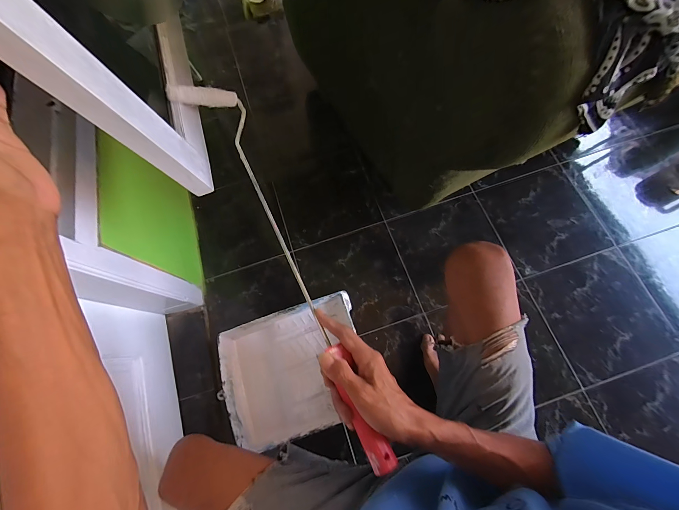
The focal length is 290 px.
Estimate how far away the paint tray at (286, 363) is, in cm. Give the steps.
Endpoints: (220, 371), (354, 326)
Actual span ≈ 36.7 cm
Apparent span = sqrt((354 - 220)^2 + (371 - 326)^2) = 141 px
Distance = focal length * actual span / apparent span = 290 * 36.7 / 141 = 75.5 cm
